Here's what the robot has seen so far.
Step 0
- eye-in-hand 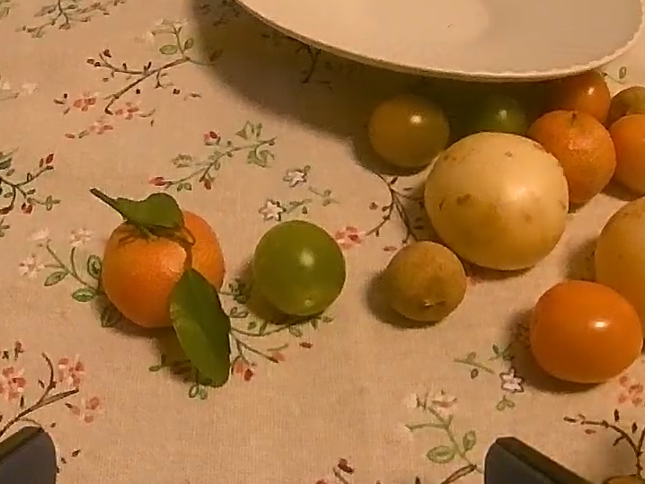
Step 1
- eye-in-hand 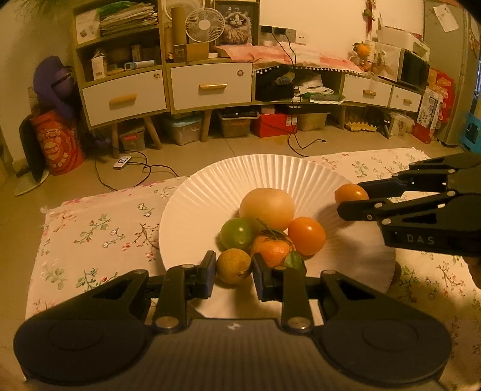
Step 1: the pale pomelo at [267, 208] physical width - 52 millimetres
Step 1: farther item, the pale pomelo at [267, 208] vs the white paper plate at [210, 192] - the white paper plate
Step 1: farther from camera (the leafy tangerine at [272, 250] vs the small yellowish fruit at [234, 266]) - the leafy tangerine
